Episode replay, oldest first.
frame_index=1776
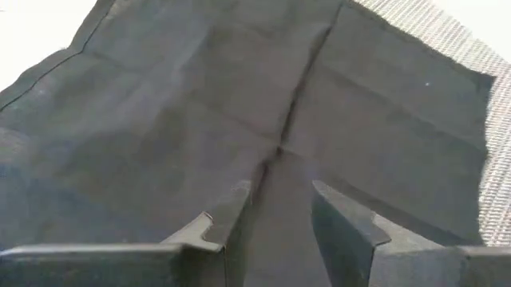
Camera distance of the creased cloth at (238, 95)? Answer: The camera's distance to the creased cloth at (238, 95) comes out to 10.5 inches.
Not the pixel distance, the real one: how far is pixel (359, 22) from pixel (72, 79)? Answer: The actual distance between pixel (359, 22) and pixel (72, 79) is close to 13.3 inches.
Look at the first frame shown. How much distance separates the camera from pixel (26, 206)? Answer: Pixel (26, 206) sits 7.7 inches from the camera.
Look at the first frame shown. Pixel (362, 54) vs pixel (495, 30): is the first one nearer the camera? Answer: yes
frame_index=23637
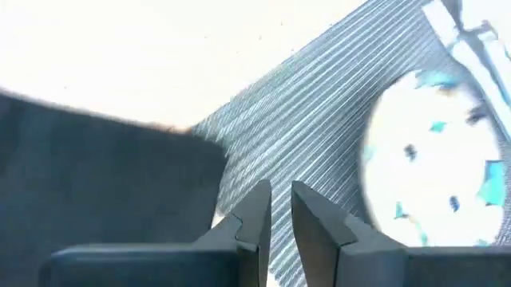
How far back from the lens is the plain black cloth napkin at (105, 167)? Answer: The plain black cloth napkin at (105, 167) has a depth from the camera of 6.8 inches.
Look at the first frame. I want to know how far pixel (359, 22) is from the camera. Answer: The depth of pixel (359, 22) is 13.3 inches.
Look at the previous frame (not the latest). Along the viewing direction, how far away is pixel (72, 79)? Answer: The picture puts pixel (72, 79) at a depth of 9.2 inches.
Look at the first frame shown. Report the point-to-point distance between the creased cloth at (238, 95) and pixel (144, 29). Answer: The segment joining the creased cloth at (238, 95) and pixel (144, 29) has a length of 4.8 inches.
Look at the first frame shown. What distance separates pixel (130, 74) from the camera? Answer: The picture puts pixel (130, 74) at a depth of 9.7 inches.
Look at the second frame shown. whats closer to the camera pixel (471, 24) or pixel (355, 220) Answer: Between pixel (355, 220) and pixel (471, 24), the nearer to the camera turns out to be pixel (355, 220).
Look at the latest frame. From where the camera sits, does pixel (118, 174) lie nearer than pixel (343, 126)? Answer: yes
